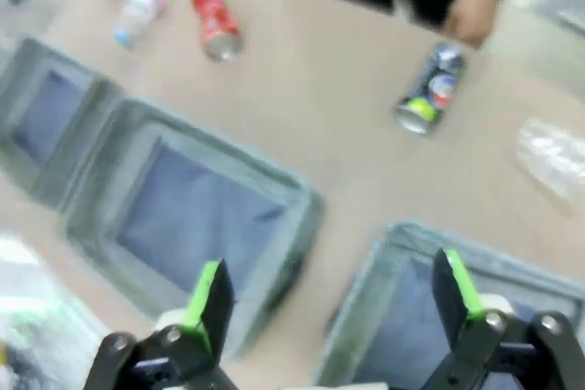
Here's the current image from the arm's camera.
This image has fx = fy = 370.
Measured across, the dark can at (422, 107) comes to 4.7 cm.
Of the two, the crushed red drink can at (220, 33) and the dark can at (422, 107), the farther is the crushed red drink can.
